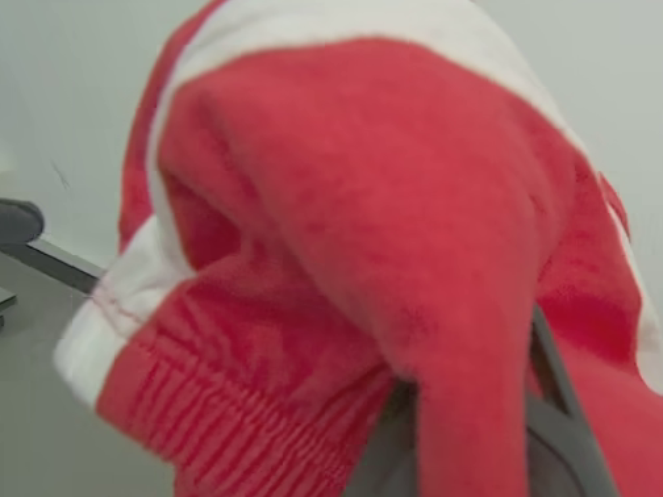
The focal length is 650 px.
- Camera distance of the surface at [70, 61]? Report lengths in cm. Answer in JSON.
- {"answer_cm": 88.9}
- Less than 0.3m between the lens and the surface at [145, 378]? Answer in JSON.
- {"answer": true}
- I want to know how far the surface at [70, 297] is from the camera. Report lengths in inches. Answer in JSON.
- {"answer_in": 41.6}
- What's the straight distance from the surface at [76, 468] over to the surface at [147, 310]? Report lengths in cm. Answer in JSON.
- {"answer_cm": 75.3}
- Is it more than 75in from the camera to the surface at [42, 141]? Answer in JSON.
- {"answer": false}
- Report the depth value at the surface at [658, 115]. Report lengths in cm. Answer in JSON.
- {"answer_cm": 48.5}
